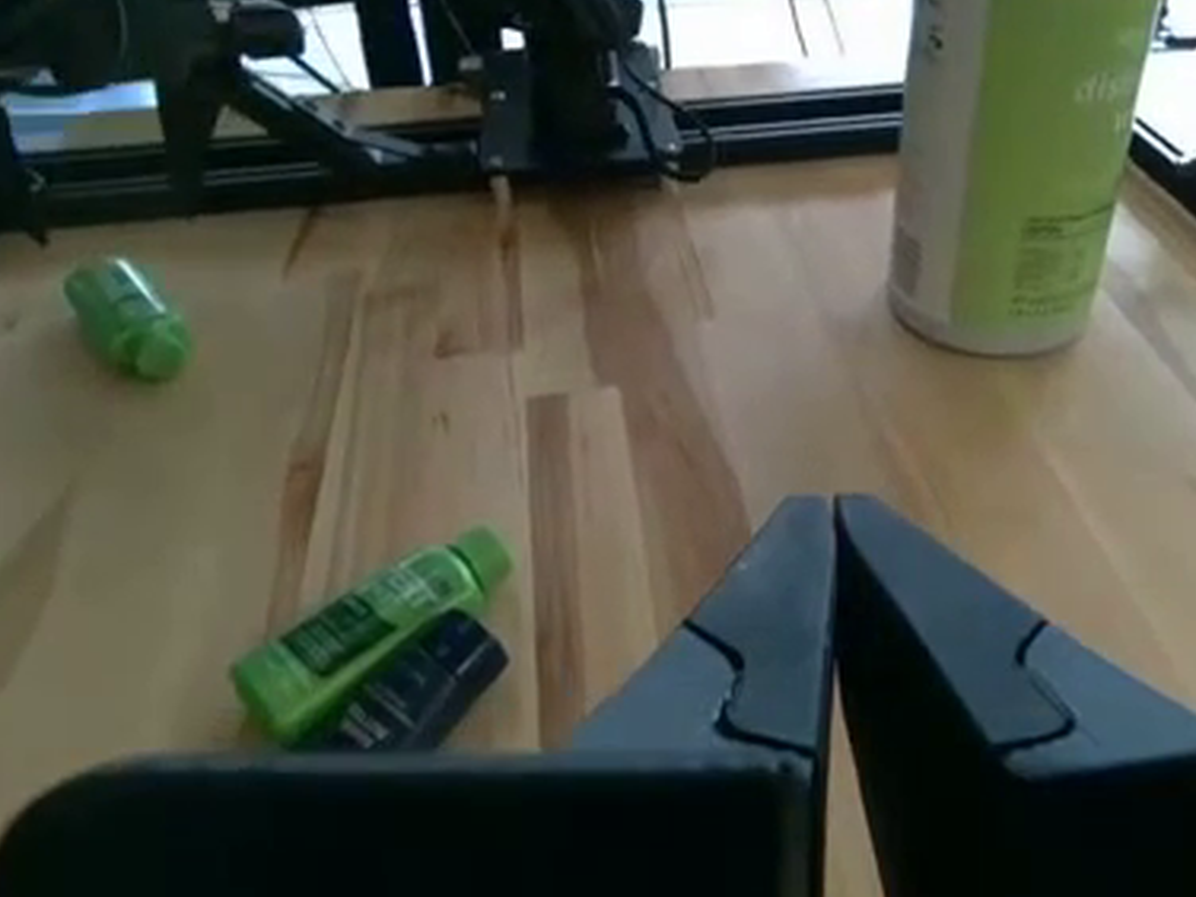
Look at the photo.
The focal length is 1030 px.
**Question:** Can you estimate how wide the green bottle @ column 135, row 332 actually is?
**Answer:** 1.5 inches

